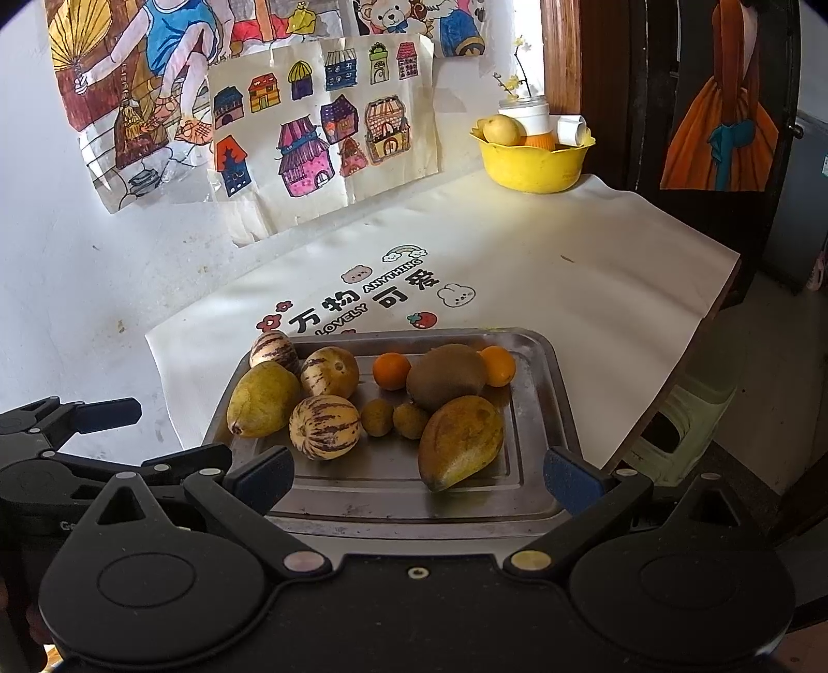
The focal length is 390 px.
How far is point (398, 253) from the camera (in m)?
0.502
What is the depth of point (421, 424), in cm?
29.0
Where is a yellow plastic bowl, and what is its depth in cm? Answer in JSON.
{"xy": [533, 162], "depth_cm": 51.6}
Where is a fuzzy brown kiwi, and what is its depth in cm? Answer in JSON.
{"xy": [445, 377], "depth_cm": 28.7}
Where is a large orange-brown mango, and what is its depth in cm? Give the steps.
Location: (459, 440)
Opposite edges: (418, 466), (500, 413)
Size in the image = sqrt((500 - 418)^2 + (466 - 413)^2) = 98 px
Real size ≈ 6.6 cm
Depth = focal length * real size / size in the image = 390 * 6.6 / 98 = 26.3 cm
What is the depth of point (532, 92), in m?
0.574
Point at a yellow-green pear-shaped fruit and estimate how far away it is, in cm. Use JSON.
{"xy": [263, 397], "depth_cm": 28.6}
